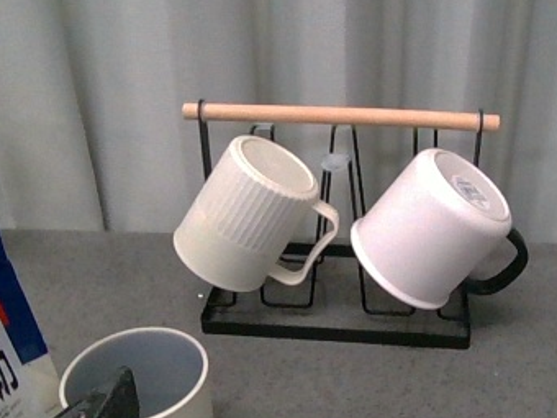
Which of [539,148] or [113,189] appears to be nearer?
[539,148]

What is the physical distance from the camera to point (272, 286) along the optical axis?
600 millimetres

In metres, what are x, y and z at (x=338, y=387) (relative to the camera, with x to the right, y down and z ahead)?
(0.046, 0.137, 0.492)

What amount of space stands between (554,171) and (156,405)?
1.513 feet

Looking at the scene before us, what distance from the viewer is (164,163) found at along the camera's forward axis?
686 millimetres

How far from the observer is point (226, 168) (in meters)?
0.481

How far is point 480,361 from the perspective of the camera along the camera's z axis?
50.9 centimetres

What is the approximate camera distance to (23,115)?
65.8 cm

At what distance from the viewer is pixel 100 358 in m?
0.395

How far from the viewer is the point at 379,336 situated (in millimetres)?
533

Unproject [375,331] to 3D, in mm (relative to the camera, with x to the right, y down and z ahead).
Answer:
(81, 102, 533)

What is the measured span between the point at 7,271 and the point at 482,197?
0.312m

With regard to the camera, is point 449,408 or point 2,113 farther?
point 2,113

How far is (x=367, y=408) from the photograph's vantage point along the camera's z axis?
47.1 cm

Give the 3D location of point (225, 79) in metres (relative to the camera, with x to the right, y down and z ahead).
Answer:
(-0.049, -0.122, 0.630)

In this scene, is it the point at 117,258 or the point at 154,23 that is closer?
the point at 154,23

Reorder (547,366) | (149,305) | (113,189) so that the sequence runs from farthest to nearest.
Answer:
(113,189) → (149,305) → (547,366)

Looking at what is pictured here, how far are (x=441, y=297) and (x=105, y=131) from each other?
392 mm

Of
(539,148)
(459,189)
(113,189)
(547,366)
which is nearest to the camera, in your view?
(459,189)

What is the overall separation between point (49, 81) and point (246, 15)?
0.643 ft

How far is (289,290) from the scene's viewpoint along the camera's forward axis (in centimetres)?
59.4

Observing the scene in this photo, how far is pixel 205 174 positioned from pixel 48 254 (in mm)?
231

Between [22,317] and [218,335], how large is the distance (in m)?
0.244
